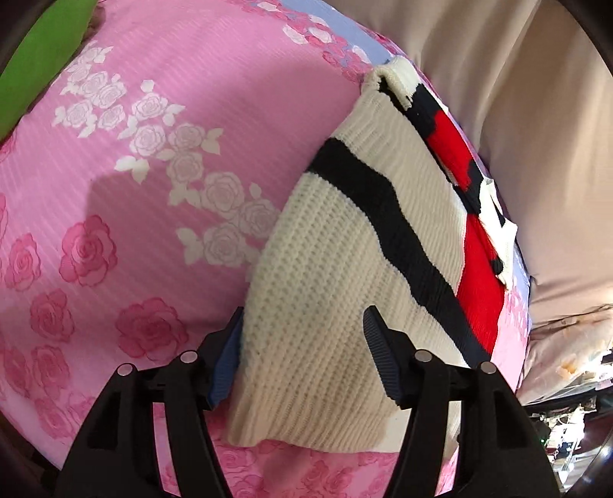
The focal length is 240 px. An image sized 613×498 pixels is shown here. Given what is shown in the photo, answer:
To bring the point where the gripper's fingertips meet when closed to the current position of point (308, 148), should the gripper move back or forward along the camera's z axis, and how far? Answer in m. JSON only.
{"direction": "forward", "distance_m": 0.028}

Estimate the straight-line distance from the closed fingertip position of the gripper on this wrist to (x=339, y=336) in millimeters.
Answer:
27

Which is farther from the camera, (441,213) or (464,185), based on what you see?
(464,185)

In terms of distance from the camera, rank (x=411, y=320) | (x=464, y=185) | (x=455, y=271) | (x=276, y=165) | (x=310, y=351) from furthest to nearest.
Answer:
(x=464, y=185), (x=455, y=271), (x=411, y=320), (x=276, y=165), (x=310, y=351)

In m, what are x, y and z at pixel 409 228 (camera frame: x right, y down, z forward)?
(0.088, -0.018, 0.185)

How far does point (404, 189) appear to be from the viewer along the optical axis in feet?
0.623

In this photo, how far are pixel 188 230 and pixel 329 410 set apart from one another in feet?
0.439

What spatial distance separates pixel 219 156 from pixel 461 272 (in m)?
0.267

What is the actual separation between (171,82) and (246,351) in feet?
0.578

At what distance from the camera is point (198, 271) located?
10.8 cm

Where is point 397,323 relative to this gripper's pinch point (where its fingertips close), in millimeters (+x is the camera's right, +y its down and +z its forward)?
(70, 21, 31)

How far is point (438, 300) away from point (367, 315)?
0.418ft

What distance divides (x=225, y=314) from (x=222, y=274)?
0.020 meters

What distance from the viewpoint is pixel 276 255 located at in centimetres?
12.3

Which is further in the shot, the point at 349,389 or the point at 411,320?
the point at 411,320

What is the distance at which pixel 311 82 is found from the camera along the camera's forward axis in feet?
0.584

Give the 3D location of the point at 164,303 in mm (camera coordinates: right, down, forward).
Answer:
(-67, 26, 96)

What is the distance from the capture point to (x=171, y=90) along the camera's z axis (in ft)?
0.365

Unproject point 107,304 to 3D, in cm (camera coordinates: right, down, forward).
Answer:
(-9.4, 2.6, 8.0)

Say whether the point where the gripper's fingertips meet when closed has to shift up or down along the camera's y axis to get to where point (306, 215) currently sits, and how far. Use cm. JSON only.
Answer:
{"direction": "up", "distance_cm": 5.4}

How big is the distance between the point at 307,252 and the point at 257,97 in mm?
119

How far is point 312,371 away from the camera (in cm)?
12.0

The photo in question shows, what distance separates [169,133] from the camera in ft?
0.357

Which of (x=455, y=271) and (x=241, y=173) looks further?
(x=455, y=271)

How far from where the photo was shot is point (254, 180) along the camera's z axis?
13.2 cm

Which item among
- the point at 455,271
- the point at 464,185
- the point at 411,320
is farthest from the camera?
the point at 464,185

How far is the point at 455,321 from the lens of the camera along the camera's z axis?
211mm
